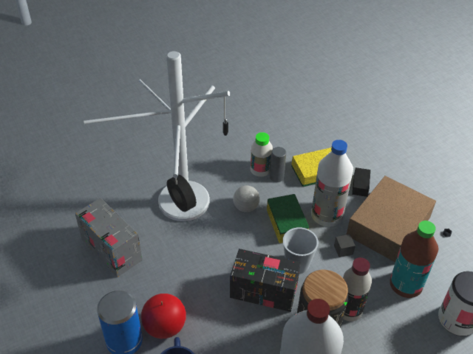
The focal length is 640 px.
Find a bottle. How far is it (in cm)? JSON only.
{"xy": [414, 261], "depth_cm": 116.1}
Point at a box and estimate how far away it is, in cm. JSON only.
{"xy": [109, 237], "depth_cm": 122.6}
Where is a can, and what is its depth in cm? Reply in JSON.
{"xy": [120, 322], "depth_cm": 106.5}
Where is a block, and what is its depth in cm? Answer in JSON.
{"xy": [344, 245], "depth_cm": 129.0}
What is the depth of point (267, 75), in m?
1.717
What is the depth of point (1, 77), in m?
1.698
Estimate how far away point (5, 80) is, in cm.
168.8
